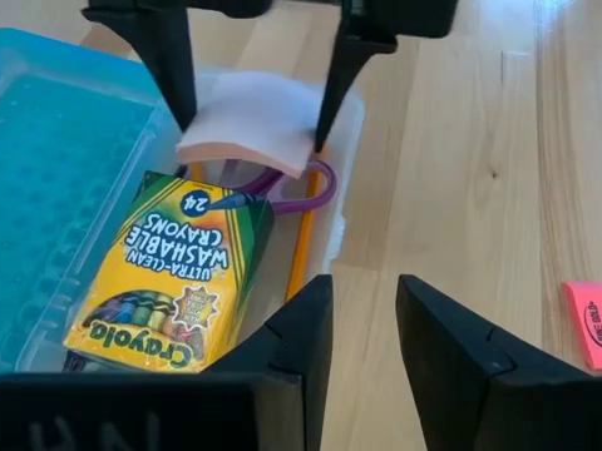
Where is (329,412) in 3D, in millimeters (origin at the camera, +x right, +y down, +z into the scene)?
(15, 96, 205)

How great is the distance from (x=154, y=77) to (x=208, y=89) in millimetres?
60

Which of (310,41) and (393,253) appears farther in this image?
(310,41)

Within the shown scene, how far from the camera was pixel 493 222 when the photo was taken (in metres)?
0.250

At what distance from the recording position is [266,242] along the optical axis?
22.9 cm

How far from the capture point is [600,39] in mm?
324

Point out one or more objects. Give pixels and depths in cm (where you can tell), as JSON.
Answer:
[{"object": "clear tray", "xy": [346, 149]}, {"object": "crayon box", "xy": [173, 271], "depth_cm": 20.0}]

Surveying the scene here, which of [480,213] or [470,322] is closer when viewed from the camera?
[470,322]

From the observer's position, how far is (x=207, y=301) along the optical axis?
194 mm

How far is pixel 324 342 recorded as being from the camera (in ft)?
0.282

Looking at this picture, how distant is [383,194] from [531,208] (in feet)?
0.314

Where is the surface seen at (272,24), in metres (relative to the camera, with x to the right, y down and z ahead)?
(-0.024, -0.175, 0.355)

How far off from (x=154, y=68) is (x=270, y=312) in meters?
0.142

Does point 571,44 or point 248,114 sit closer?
point 248,114

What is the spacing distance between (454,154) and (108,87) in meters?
0.262

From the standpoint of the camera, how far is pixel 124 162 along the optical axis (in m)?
0.285

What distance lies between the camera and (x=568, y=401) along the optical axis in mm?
38

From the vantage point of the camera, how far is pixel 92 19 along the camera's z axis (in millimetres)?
190
